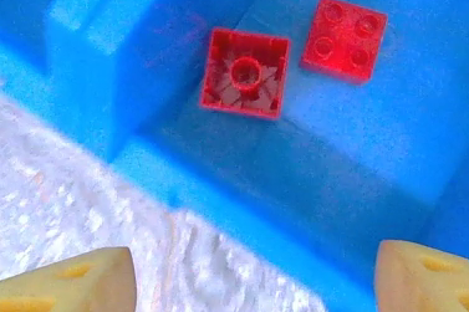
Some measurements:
Question: What width must the gripper clear to close on the red lego @ [346, 30]?
Answer: around 31 mm

